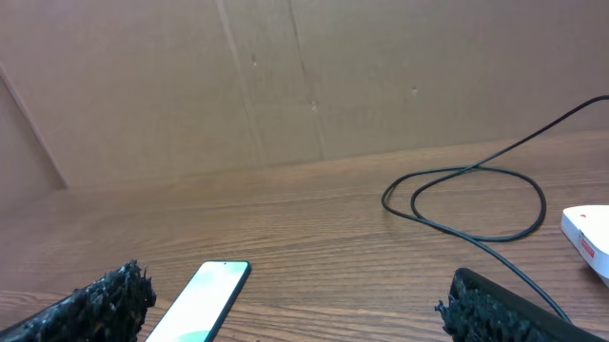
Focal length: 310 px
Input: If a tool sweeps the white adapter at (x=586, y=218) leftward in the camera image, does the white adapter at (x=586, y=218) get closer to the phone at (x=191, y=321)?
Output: Yes
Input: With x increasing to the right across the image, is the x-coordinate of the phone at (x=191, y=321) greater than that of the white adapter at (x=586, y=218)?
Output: No
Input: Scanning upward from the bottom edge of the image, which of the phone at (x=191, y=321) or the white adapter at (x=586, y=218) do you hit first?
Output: The phone
